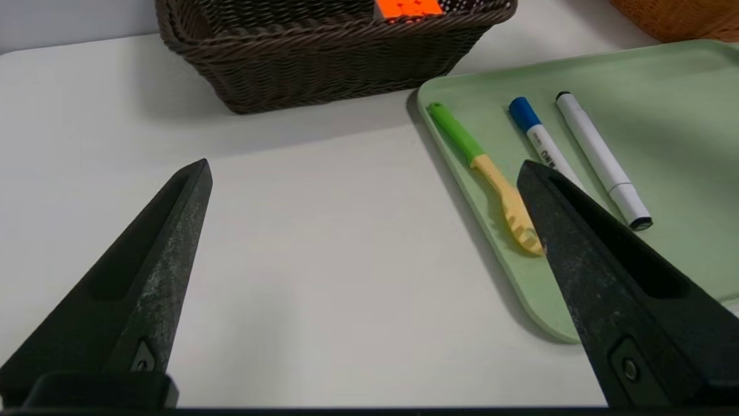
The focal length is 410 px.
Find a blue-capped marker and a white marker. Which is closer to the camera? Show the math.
Blue-capped marker: pixel (523, 114), depth ≈ 37.3 cm
White marker: pixel (614, 178), depth ≈ 32.6 cm
Depths: 32.6 < 37.3
Answer: white marker
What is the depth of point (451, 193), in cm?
34.0
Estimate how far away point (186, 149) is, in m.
0.370
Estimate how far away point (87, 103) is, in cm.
40.8
